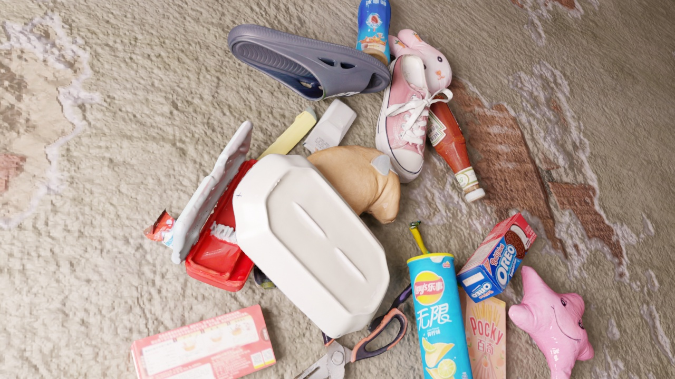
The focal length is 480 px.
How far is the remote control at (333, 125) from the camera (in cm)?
79.3
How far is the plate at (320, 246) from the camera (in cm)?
61.4
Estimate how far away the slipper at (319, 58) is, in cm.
77.3
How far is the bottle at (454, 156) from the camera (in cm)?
89.2
